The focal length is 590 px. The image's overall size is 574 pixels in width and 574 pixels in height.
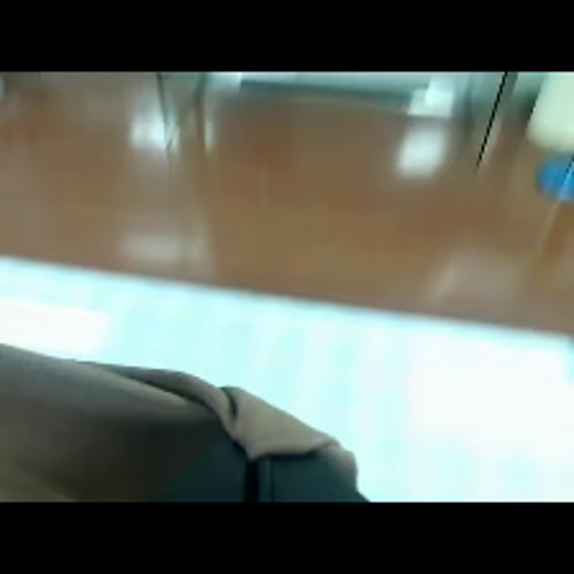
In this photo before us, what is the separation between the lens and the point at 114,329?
907 millimetres

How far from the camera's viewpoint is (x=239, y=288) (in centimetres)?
98.5

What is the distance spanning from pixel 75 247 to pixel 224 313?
1.070 ft

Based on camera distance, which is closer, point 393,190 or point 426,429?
point 426,429

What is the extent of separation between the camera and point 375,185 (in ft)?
3.997

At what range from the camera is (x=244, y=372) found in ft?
2.765

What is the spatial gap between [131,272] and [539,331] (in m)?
0.668

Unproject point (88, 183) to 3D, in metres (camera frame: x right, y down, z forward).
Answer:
(-0.331, -0.281, 1.210)

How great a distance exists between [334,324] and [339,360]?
0.073m

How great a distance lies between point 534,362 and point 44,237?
0.853 meters

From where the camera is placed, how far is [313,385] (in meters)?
0.828

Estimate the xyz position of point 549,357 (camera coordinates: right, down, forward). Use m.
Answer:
(0.450, 0.057, 0.882)

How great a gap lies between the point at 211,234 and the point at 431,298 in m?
0.410

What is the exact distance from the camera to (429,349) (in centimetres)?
88.9

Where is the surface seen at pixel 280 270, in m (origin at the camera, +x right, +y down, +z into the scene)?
(0.055, -0.085, 1.015)

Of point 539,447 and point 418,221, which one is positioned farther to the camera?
point 418,221

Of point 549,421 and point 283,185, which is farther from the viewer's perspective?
point 283,185

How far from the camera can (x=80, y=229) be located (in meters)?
1.098

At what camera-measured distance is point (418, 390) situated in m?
0.825

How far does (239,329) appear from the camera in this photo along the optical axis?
904 mm

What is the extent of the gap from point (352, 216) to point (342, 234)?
0.063 meters
